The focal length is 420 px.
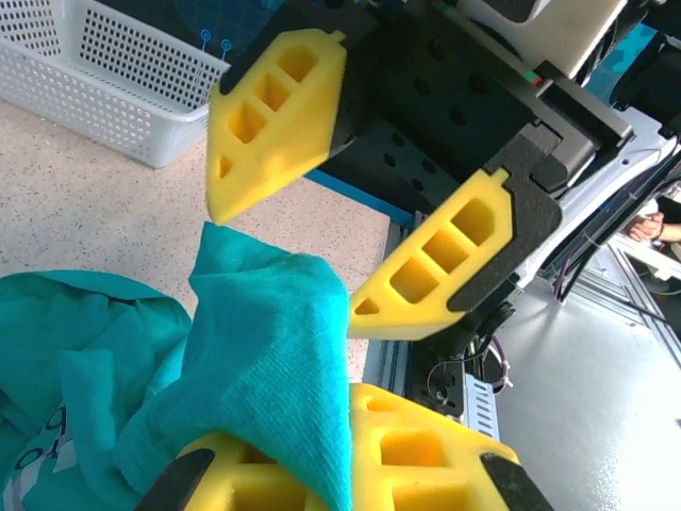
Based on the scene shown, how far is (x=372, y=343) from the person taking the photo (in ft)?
1.640

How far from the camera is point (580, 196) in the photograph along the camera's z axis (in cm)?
39.7

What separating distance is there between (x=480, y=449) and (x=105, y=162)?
611mm

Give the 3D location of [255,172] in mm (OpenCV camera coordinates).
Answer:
(-26, -25, 128)

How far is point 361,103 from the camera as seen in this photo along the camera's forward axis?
6.12 inches

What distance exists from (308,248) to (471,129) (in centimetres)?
45.8

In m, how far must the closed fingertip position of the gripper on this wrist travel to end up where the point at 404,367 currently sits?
0.416

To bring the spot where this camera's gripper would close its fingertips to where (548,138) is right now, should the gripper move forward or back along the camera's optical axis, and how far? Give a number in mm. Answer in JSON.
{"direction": "forward", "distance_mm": 19}

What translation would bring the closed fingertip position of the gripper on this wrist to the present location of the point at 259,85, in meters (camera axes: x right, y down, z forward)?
(-0.026, -0.085, 0.030)

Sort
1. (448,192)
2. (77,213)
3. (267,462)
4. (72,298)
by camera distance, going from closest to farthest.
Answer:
(267,462), (448,192), (72,298), (77,213)

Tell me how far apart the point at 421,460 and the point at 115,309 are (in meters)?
0.385

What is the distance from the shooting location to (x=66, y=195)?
0.482 metres

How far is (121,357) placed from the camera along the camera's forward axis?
0.348 metres

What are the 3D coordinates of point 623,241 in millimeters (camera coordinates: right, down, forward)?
(726, -35, 1054)

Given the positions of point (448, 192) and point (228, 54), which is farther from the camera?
point (228, 54)

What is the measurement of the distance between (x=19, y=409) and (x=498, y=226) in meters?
0.339

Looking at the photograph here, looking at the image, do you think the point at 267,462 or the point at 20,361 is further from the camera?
the point at 20,361

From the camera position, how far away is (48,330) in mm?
344

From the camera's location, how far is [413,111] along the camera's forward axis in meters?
0.147

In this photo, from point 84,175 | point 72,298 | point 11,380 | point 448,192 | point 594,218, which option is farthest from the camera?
point 594,218

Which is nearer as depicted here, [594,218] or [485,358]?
[485,358]

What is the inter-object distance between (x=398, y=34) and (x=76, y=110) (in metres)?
0.554

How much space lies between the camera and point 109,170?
0.541 metres

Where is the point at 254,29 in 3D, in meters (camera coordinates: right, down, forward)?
(-0.137, -0.360, 0.657)

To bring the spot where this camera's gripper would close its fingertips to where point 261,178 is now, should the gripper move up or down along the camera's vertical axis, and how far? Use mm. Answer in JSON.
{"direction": "up", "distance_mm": 59}

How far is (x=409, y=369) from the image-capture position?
0.480 metres

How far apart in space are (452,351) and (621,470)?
0.841 ft
